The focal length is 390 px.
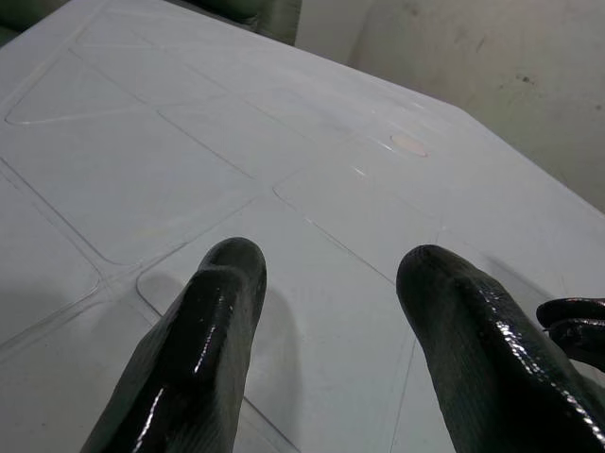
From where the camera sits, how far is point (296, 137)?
1.065 ft

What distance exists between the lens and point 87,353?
10.9cm

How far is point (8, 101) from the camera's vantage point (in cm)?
20.5

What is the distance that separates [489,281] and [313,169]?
8.45 inches

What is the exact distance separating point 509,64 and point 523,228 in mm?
838

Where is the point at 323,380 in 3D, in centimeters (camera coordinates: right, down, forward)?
(0.5, 5.3, 13.1)

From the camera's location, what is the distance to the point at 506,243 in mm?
304

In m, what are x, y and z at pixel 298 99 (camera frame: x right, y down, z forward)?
(-0.012, -0.142, 0.426)

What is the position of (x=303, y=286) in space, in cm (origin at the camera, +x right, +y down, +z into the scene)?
(-0.2, 2.7, 16.9)

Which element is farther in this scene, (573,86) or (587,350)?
(573,86)

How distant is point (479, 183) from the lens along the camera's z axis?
423 millimetres

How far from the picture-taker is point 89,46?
1.058ft

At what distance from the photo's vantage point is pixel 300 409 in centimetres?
11.9

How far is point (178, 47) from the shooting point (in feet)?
1.385

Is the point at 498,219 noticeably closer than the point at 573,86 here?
Yes

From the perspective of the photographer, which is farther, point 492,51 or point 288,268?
point 492,51

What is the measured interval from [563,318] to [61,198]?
260 mm

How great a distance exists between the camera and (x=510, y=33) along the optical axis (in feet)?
3.290

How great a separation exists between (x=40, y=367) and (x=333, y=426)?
8.5cm

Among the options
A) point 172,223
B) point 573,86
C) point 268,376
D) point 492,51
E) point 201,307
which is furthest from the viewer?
point 492,51

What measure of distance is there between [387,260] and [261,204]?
0.077m

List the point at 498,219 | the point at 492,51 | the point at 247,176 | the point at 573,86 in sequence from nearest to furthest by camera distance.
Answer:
the point at 247,176, the point at 498,219, the point at 573,86, the point at 492,51

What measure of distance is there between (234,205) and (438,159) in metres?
0.312
